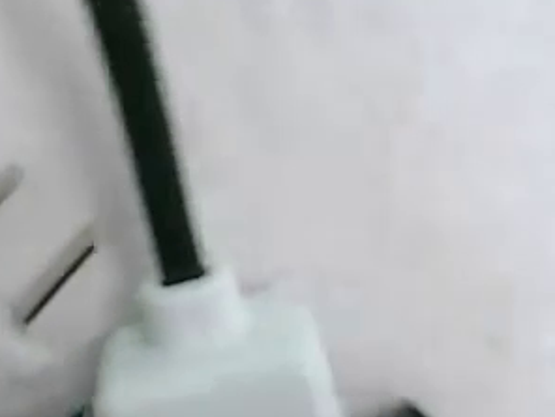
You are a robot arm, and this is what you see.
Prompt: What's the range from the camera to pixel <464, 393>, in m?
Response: That's 0.116 m.

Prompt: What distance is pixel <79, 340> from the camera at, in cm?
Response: It's 10.9 cm away.

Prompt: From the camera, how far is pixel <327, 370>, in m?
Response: Pixel <327, 370> sits about 0.104 m away.

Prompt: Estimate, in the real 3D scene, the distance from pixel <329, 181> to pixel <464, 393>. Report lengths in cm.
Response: About 3.6 cm apart.

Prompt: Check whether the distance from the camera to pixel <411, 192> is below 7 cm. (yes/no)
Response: No.

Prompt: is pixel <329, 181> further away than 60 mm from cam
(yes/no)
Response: Yes.

